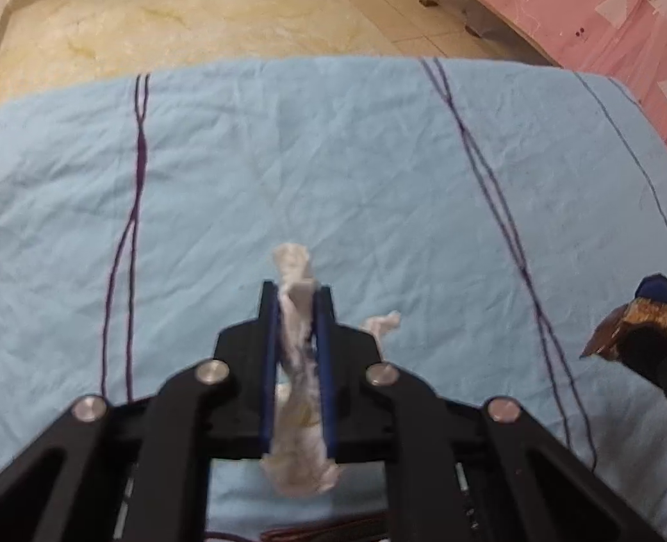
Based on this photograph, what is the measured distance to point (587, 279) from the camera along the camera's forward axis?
203mm

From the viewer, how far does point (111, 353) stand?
15.8cm

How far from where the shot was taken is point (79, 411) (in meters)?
0.06

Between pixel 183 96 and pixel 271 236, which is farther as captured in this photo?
pixel 183 96

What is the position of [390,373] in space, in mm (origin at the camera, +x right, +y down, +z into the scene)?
(13, 23, 84)

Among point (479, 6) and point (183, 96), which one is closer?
point (183, 96)

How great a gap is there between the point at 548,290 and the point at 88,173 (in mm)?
268

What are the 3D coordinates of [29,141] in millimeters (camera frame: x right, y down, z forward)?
(-198, -77, 192)

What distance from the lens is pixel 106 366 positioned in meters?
0.15

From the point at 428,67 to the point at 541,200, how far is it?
126 millimetres

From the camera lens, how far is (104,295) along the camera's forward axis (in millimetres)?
168

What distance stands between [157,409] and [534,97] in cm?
31.7

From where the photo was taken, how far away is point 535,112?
254 millimetres

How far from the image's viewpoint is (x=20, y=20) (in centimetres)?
134.8

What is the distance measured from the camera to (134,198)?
0.623 feet

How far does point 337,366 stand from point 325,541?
8.7cm

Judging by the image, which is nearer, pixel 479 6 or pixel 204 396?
pixel 204 396

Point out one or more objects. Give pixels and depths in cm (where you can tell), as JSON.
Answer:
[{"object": "crumpled white tissue", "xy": [299, 390], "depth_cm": 10.8}, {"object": "light blue bed sheet", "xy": [289, 159], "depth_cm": 21.0}, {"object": "wrapper", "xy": [635, 324]}]
